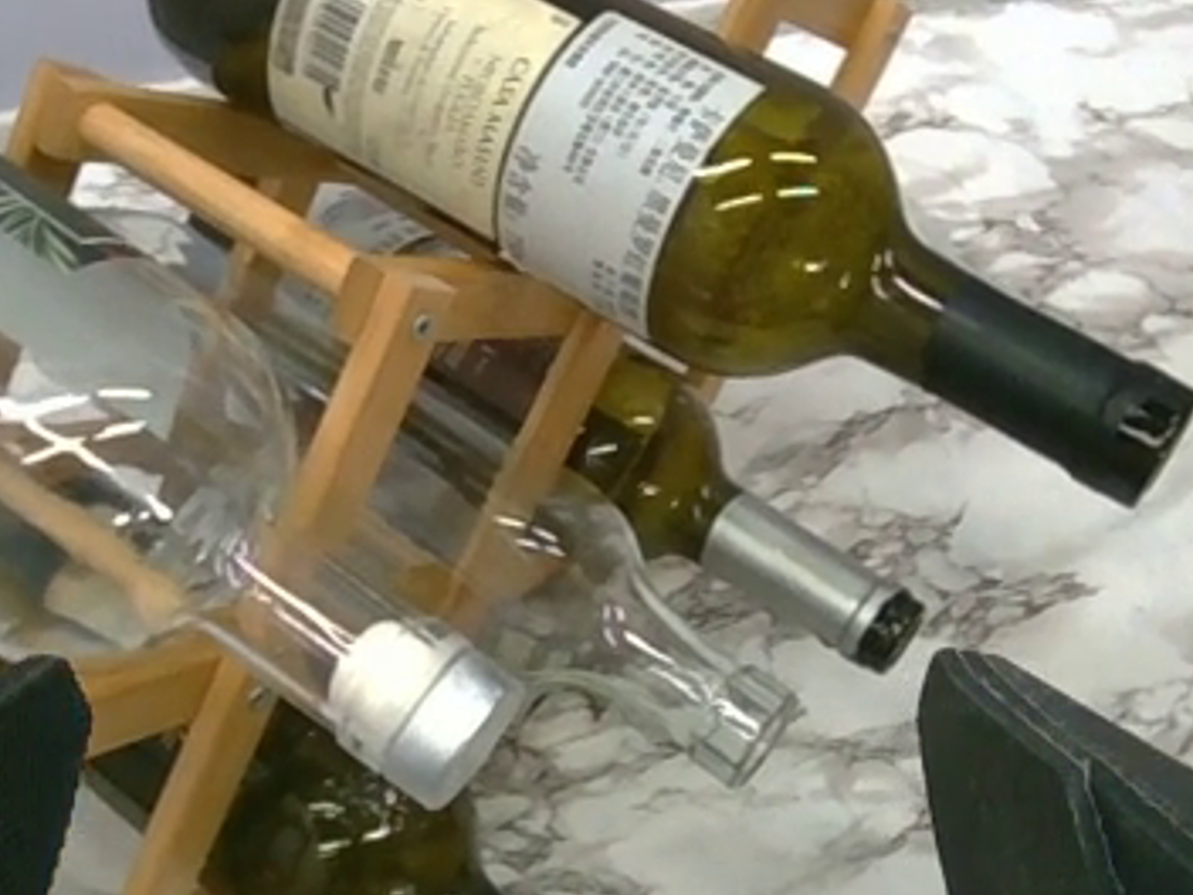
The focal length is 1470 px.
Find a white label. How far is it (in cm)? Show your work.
Pixel: (642, 100)
Opposite edges: (554, 283), (671, 42)
Size in the image = sqrt((671 - 554)^2 + (283 - 42)^2) = 268 px
Real size ≈ 6.2 cm
Distance from the camera = focal length * real size / size in the image = 1470 * 6.2 / 268 = 34.0 cm
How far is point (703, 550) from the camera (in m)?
0.472
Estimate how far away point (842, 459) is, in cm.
58.8
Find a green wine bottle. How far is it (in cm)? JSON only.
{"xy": [340, 869], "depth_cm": 40.5}
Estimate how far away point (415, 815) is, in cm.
41.2
